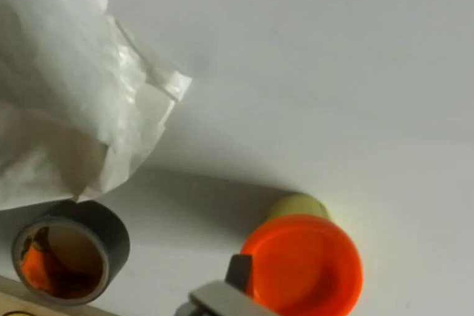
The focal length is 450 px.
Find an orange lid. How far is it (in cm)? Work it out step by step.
Location: (305, 276)
Opposite edges: (250, 235), (356, 300)
Size in pixels = √((356 - 250)² + (300 - 235)²) = 124 px
Actual size ≈ 4.9 cm
Distance = focal length · actual size / size in pixels = 450 · 4.9 / 124 = 17.8 cm
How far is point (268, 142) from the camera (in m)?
0.224
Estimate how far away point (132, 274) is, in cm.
24.1
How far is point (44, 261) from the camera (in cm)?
22.3
